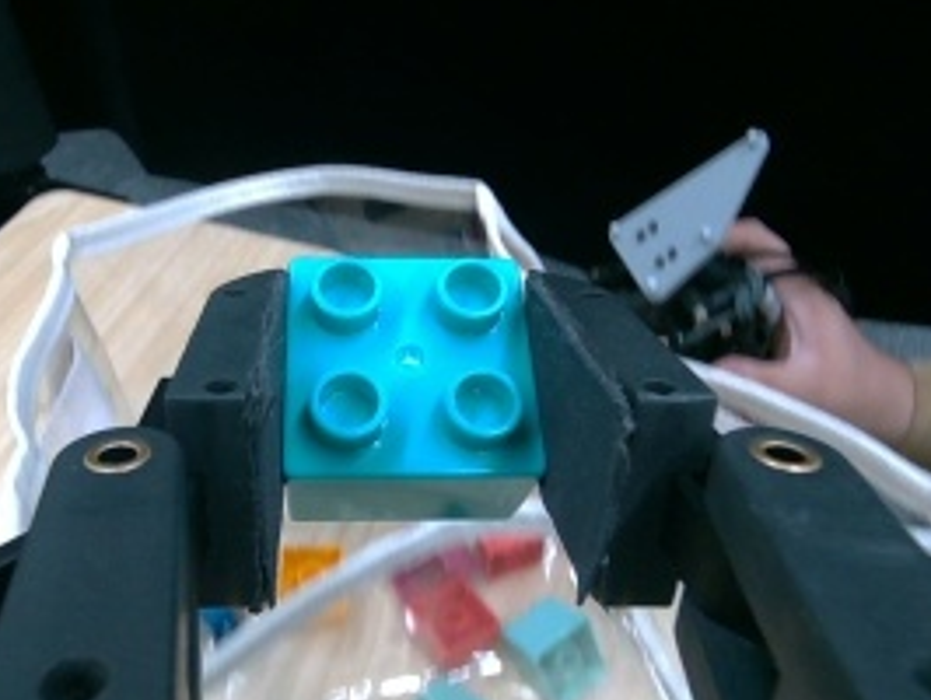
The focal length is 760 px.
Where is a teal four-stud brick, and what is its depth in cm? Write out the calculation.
Location: (414, 379)
Edges: (414, 257), (414, 519)
Span in the image = 519 - 257 = 262 px
True span ≈ 4.2 cm
Depth = focal length × true span / span in the image = 760 × 4.2 / 262 = 12.2 cm
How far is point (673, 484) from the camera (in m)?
0.08
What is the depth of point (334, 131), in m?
1.24
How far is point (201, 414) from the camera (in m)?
0.08
